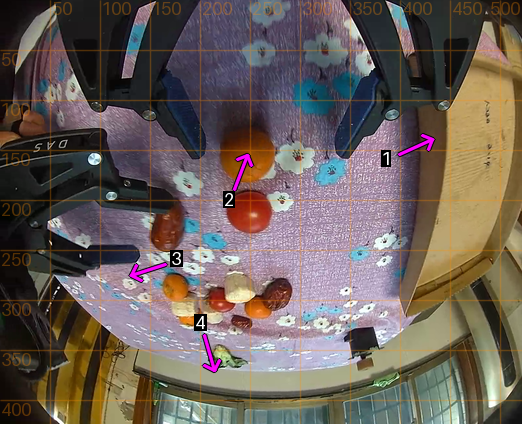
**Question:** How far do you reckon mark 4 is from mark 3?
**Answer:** About 1.220 metres.

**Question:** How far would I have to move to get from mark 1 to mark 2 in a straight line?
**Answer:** About 0.119 metres.

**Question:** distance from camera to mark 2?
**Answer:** About 0.109 metres.

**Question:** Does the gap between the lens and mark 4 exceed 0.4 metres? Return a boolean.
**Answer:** True

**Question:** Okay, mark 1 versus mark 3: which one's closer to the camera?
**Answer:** Mark 1.

